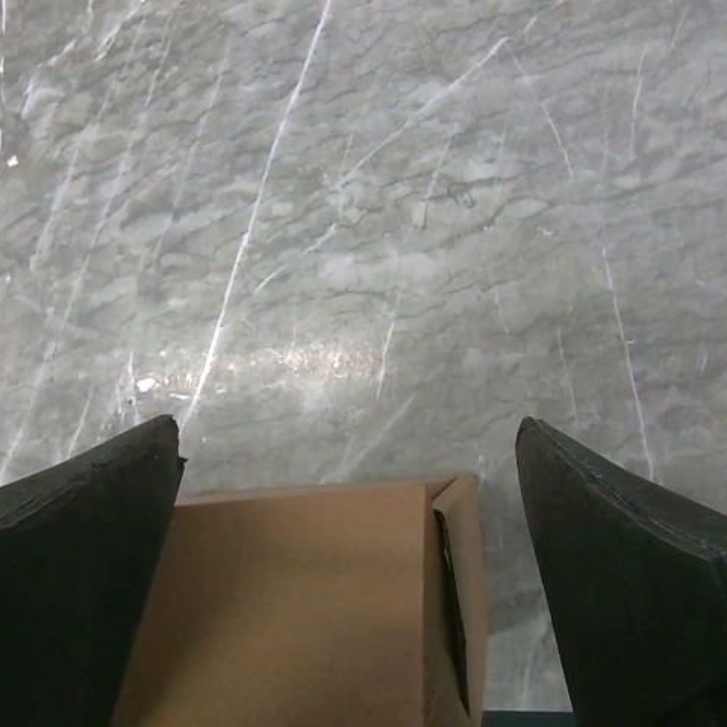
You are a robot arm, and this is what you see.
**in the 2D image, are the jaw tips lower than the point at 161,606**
No

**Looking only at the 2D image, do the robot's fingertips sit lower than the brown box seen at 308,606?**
No

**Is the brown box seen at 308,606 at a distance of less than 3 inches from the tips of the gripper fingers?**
Yes

